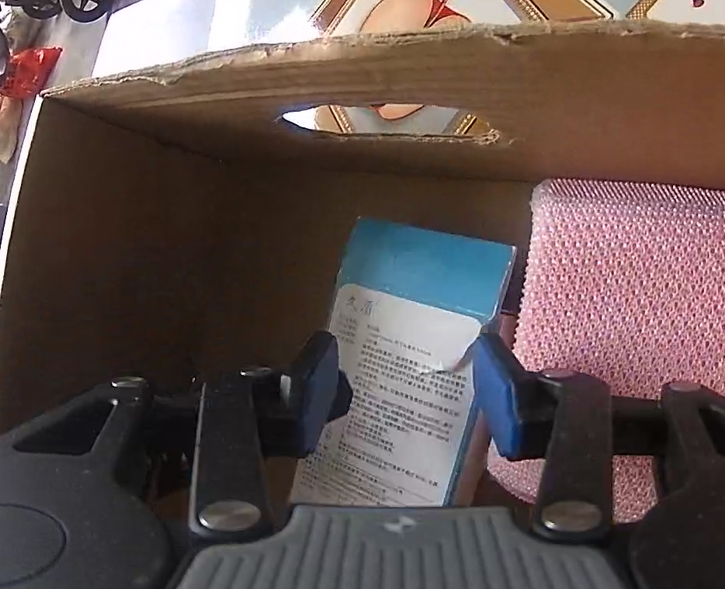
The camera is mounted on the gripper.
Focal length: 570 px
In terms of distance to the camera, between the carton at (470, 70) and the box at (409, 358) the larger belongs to the box.
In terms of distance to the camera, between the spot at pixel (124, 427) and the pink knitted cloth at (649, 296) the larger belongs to the pink knitted cloth at (649, 296).
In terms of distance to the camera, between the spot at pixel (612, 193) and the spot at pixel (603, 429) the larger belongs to the spot at pixel (612, 193).
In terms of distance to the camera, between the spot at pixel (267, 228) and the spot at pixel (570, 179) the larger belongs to the spot at pixel (267, 228).
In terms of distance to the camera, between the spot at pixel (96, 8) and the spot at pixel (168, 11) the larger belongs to the spot at pixel (96, 8).
